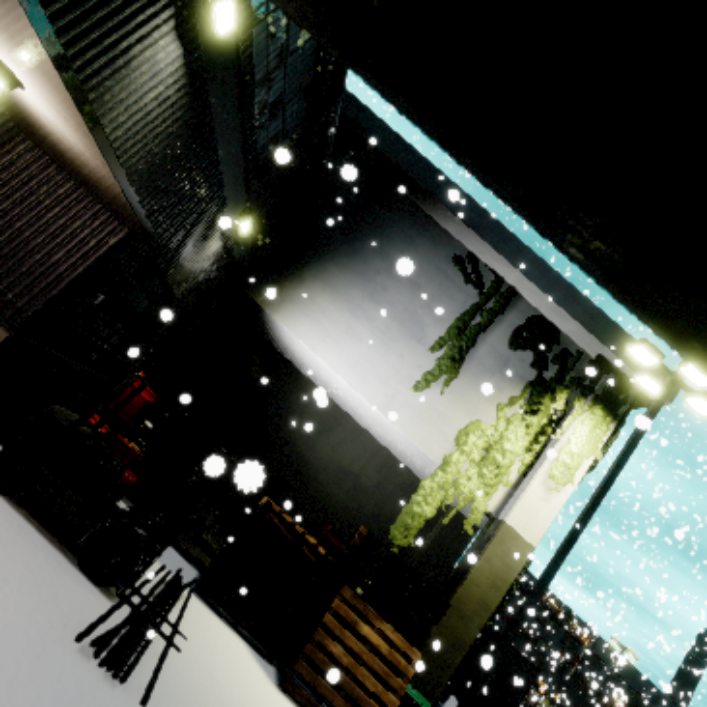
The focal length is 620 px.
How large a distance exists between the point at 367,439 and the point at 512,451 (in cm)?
520

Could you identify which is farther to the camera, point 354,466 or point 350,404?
point 354,466

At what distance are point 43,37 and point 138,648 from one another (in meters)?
6.48

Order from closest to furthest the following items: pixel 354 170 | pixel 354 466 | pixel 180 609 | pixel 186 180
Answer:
pixel 354 170
pixel 186 180
pixel 180 609
pixel 354 466

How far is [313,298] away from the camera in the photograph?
52.2 feet

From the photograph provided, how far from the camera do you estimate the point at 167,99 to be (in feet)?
21.5

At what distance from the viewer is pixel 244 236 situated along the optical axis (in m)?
12.7

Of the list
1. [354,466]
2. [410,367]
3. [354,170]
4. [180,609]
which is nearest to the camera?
[354,170]

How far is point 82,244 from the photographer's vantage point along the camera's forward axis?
824 centimetres

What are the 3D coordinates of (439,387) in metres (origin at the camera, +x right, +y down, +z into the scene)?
(2.28, 0.77, 15.96)

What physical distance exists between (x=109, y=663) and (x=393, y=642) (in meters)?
6.68

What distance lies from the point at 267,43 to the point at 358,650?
1019 cm

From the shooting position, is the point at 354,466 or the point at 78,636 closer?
the point at 78,636

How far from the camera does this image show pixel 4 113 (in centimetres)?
781

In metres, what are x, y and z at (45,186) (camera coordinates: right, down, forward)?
(-4.06, -2.28, 8.29)

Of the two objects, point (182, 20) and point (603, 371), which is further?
point (603, 371)

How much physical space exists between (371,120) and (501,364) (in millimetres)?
7328

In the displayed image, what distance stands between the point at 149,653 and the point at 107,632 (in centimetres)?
118

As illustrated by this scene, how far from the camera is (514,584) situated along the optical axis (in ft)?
49.1

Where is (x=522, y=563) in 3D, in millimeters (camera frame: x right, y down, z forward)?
(4048, 4789, 15052)

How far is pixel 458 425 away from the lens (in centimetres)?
1588

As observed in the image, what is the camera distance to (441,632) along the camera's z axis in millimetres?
14605

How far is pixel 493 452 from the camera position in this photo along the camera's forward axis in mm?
15702
